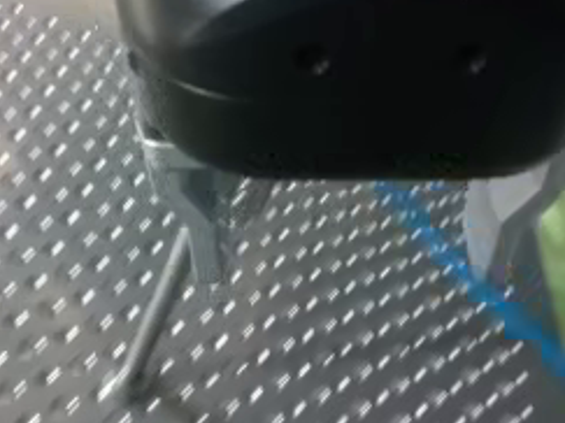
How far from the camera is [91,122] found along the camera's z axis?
377 millimetres

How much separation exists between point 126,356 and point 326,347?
0.094m

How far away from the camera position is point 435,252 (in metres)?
0.408

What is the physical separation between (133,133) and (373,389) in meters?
0.183

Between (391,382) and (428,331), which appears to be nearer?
(391,382)

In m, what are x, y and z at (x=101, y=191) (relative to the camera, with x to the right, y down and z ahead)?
(-0.088, -0.009, 0.345)

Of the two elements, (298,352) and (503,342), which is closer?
(298,352)

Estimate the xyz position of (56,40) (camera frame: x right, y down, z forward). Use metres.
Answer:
(-0.130, -0.098, 0.415)

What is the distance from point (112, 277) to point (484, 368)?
0.192m

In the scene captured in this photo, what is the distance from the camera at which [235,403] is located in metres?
0.292

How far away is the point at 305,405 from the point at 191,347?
55 mm

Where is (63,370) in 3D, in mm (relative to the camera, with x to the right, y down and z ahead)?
(-84, 62, 274)

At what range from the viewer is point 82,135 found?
1.200ft

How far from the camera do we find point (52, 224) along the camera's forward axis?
1.051 feet

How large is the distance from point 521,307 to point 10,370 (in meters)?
0.276

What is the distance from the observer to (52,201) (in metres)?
0.330

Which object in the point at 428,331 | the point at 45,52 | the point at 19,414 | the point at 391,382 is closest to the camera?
the point at 19,414

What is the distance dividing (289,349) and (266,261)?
52mm

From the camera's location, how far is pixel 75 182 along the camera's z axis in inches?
13.48

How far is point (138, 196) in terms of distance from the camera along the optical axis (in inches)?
13.83

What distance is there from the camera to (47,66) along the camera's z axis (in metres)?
0.393

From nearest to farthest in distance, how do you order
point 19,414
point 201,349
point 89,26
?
point 19,414 → point 201,349 → point 89,26

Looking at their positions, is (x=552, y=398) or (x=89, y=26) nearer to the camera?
(x=552, y=398)
